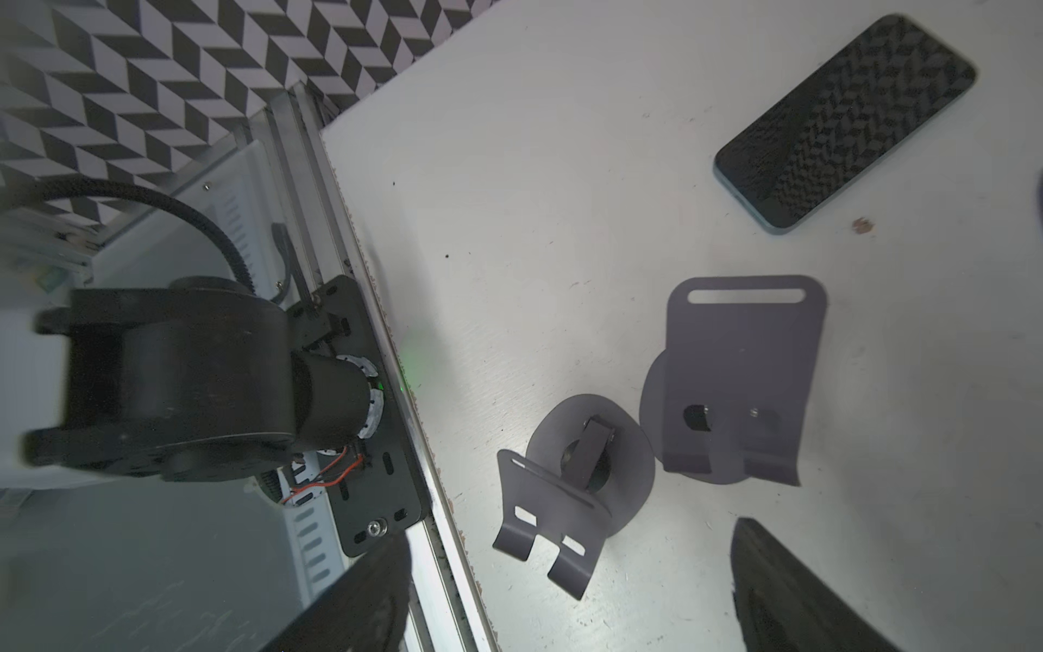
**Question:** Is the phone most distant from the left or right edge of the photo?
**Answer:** left

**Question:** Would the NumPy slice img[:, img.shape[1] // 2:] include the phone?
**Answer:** yes

